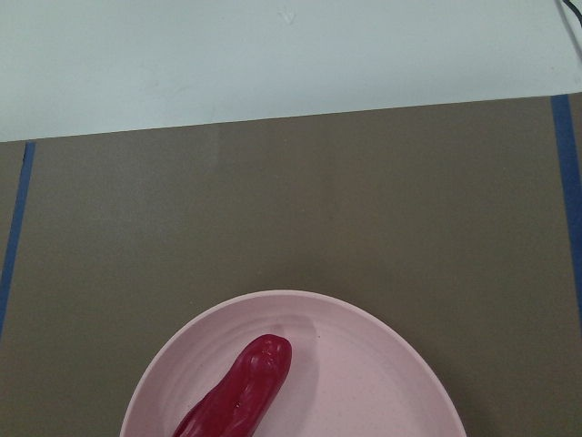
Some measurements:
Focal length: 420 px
Can you see a red chili pepper? (yes/no)

Yes

Say which is more distant from the camera: the point at 185,212 or the point at 55,75.

The point at 55,75

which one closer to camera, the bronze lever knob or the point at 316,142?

Not in frame

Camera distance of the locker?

Not found

